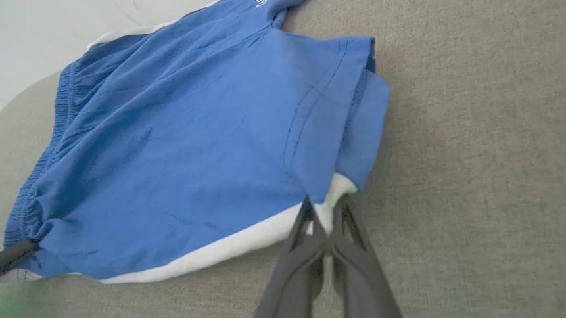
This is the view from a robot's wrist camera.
Which has the lower depth value, point (46,45) or point (407,250)? Answer: point (407,250)
Let me check the distance from point (147,112) to point (46,45). (in cm) Answer: ~62 centimetres
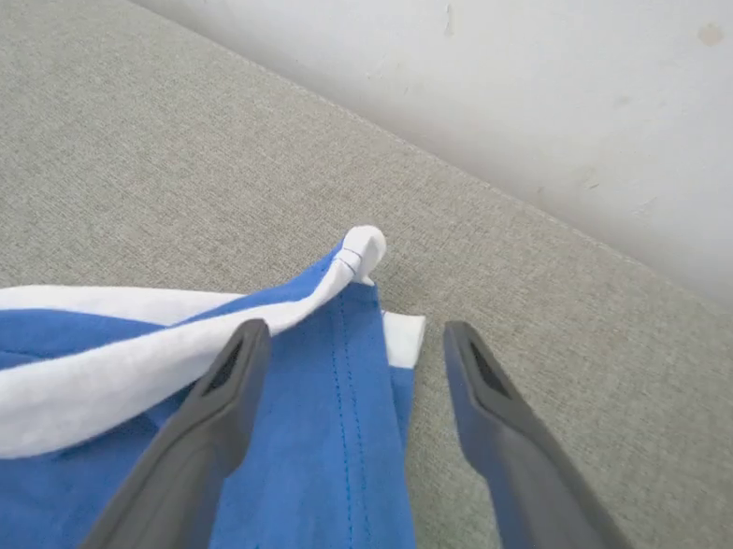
Which has the lower depth value, point (498,30) or point (152,534)? Answer: point (152,534)
Let me check the distance from point (213,344) to point (319,312). (in cm) Answer: ~5 centimetres
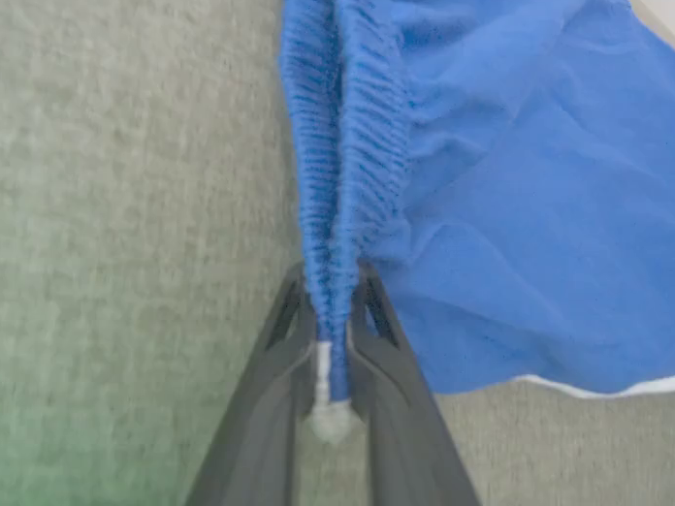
Which has the lower depth value, point (79,409) or point (523,418)? Answer: point (79,409)
Let me check the distance from point (568,202) to point (523,418). (in cm) Answer: ~8 centimetres
